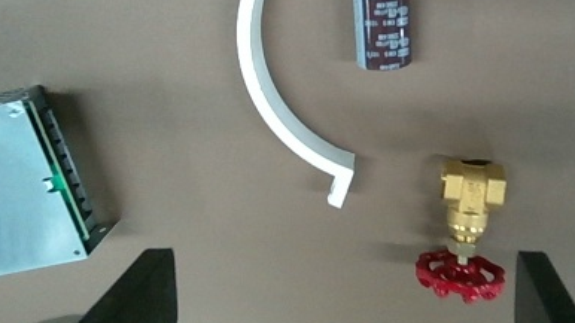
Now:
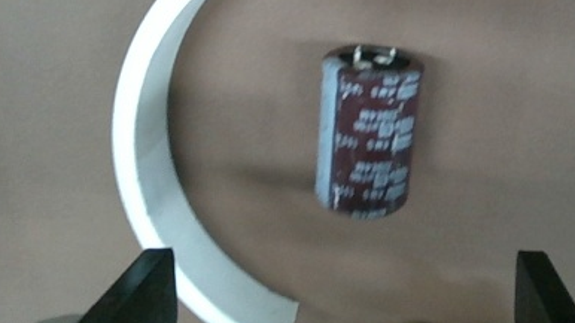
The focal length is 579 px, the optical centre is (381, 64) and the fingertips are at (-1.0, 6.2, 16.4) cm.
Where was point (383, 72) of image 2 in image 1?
out of view
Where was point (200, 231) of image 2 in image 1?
[288, 109]
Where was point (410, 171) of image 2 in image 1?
[411, 40]
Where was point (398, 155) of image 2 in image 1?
[402, 29]
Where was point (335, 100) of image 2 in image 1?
[362, 1]
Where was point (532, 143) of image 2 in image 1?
[484, 20]
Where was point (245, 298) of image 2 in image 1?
[321, 144]
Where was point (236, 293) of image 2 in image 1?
[315, 142]
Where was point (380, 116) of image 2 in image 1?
[388, 5]
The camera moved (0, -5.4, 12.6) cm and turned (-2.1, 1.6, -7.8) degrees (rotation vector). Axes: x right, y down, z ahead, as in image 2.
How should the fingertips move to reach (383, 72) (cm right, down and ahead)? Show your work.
Same point in image 1: out of view, so can't triangulate
Depth by eye ≈ 16.2 cm
Right of the camera = (x − centre x) × depth ÷ focal length = (383 − 381) × 16.2 ÷ 579 = 0.1 cm
Down from the camera = (y − centre y) × depth ÷ focal length = (72 − 64) × 16.2 ÷ 579 = 0.2 cm
Offset = (right, down, depth) − fingertips = (0.1, 0.2, 16.2) − (-1.0, 6.2, 16.4) = (1.1, -6.0, -0.2) cm
Between the fingers? no
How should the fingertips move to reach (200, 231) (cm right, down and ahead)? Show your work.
Same point in image 1: (288, 109)
Lens distortion: small
Without the rotation = (288, 109) rotated by (2.1, -1.6, 7.8) degrees = (268, 74)
Shift in y = 74 − 231 = -157 px
Pixels from centre = 74 − 64 = 10 px
Depth = (focal length × move down − pixels from centre × move ahead) ÷ shift = (579 × (-5.4) − 10 × 12.6) ÷ (-157) = (-3126.6 − 126) ÷ (-157) = -3252.6 ÷ (-157) = 20.7 cm
Right of the camera = (x − centre x) × depth ÷ focal length = (200 − 381) × 20.7 ÷ 579 = -6.5 cm
Down from the camera = (y − centre y) × depth ÷ focal length = (231 − 64) × 20.7 ÷ 579 = 6.0 cm
Offset = (right, down, depth) − fingertips = (-6.5, 6.0, 20.7) − (-1.0, 6.2, 16.4) = (-5.5, -0.2, 4.3) cm
Between the fingers? no
